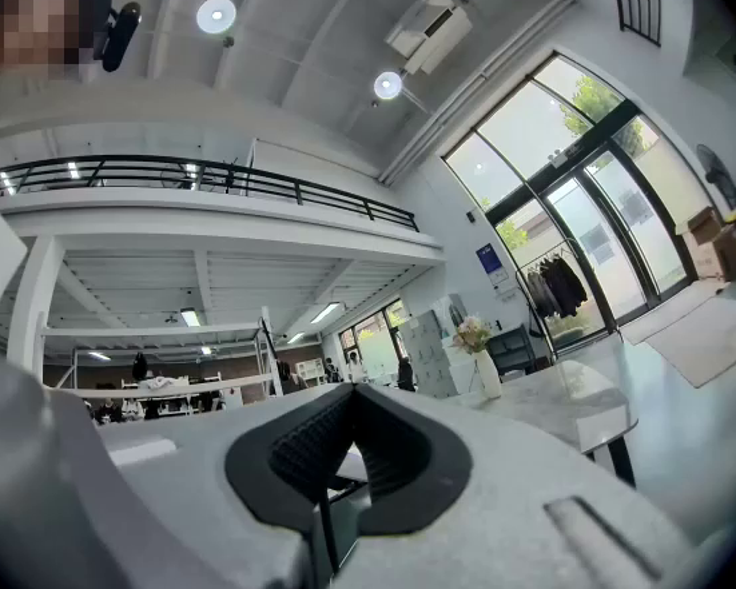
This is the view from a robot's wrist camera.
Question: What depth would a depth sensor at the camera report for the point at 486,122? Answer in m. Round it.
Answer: 3.1

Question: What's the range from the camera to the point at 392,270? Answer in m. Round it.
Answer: 4.3

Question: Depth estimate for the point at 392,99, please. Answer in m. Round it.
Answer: 3.4

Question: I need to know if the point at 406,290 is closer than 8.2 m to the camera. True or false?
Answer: true

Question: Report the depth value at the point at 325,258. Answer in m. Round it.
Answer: 3.0

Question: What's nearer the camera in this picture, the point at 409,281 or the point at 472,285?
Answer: point at 472,285

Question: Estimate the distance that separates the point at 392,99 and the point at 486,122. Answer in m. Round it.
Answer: 2.1

